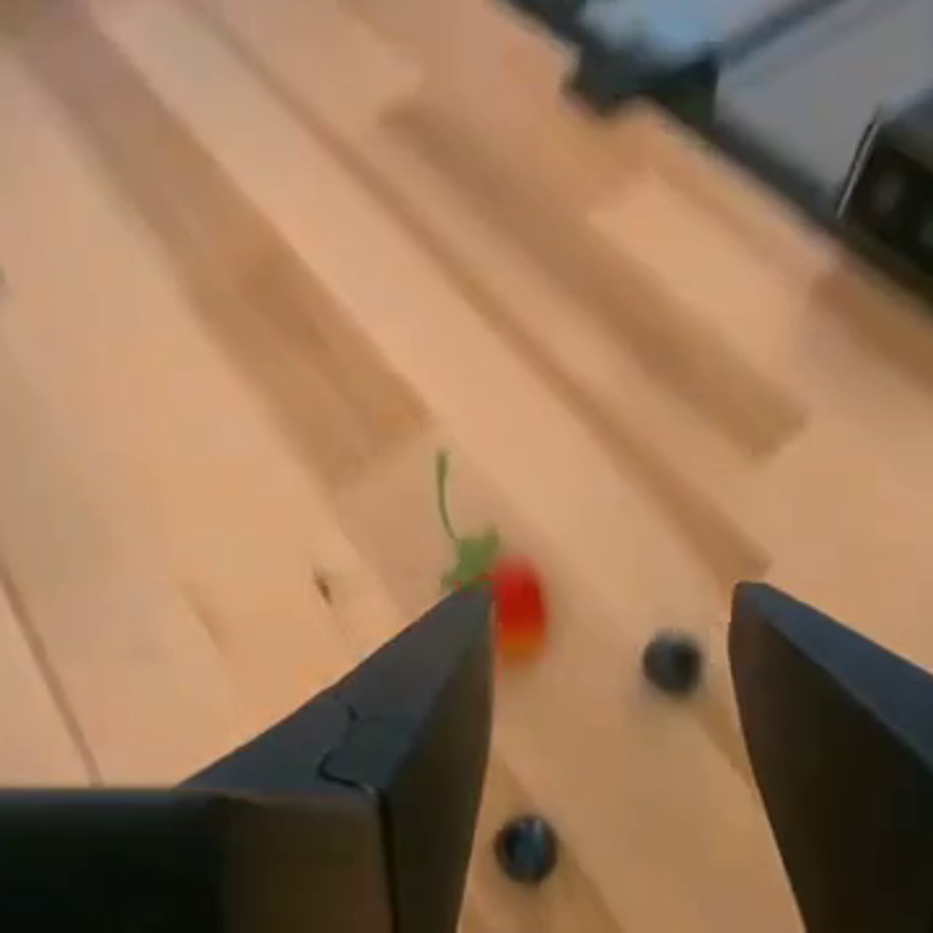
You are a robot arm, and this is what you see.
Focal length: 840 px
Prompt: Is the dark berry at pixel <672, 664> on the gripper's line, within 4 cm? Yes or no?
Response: no

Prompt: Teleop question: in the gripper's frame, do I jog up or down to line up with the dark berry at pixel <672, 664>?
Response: down

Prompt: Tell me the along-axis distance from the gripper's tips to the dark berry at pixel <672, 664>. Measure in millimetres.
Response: ~88 mm

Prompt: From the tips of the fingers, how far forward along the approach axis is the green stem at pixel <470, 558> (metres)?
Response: ~0.120 m

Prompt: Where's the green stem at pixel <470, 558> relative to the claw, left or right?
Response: left

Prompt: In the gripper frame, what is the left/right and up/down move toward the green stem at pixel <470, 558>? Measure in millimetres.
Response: 33 mm to the left, 49 mm down

